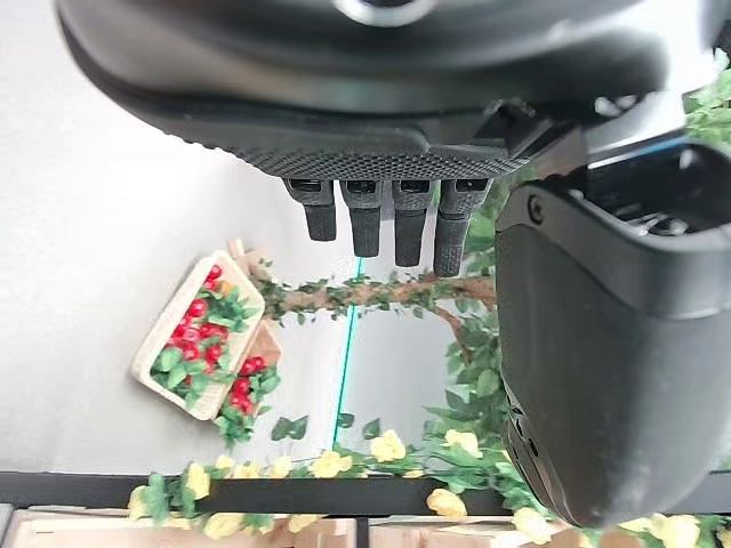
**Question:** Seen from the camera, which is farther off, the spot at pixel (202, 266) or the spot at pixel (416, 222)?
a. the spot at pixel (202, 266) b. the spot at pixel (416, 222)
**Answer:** a. the spot at pixel (202, 266)

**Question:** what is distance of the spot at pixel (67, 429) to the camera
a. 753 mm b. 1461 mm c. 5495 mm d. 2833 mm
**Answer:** a. 753 mm

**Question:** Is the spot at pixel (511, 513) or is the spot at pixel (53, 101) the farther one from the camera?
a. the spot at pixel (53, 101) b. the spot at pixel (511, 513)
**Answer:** a. the spot at pixel (53, 101)

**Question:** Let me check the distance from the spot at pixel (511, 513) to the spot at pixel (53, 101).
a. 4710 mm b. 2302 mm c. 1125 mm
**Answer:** c. 1125 mm

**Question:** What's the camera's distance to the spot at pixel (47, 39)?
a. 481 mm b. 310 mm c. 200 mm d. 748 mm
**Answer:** d. 748 mm

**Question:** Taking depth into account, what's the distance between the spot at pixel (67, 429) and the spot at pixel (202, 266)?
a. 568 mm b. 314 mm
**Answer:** a. 568 mm

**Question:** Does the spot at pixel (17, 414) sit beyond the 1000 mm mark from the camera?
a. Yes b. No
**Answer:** b. No

